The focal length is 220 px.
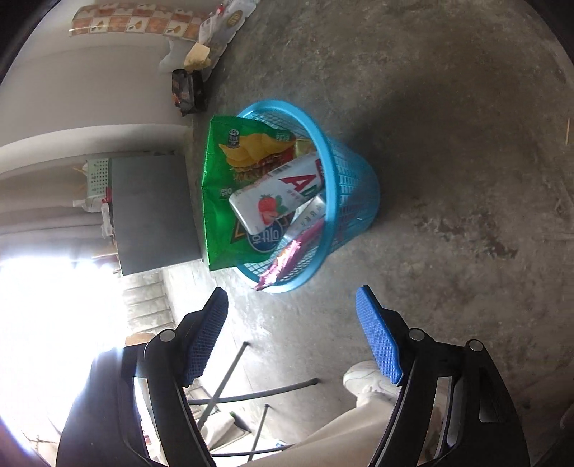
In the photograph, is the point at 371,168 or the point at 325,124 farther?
the point at 325,124

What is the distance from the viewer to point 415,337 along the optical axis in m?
0.069

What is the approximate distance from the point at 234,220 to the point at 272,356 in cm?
55.5

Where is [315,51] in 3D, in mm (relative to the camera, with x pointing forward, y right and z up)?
(388, 51, 443)

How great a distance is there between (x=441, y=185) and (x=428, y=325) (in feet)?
0.781

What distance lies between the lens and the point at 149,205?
0.842 m

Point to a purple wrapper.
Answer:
(287, 257)

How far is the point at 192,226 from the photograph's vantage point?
3.191ft

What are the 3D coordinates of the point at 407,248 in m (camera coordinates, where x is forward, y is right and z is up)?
(0.336, 0.191, -0.019)

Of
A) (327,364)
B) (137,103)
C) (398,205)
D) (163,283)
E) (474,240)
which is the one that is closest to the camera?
(474,240)

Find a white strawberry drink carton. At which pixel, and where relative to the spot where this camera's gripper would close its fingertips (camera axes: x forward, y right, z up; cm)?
(276, 201), offset (12.8, -2.1, 7.8)

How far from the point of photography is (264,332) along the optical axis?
670 millimetres

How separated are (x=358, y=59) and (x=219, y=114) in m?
0.562

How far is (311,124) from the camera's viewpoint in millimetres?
185

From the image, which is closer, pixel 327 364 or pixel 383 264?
pixel 383 264

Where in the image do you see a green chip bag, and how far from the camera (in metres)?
[222,169], 0.275 metres

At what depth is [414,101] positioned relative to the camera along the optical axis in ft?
0.911

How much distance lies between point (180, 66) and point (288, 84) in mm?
807

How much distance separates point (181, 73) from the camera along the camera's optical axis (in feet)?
2.055

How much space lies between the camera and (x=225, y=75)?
2.157ft
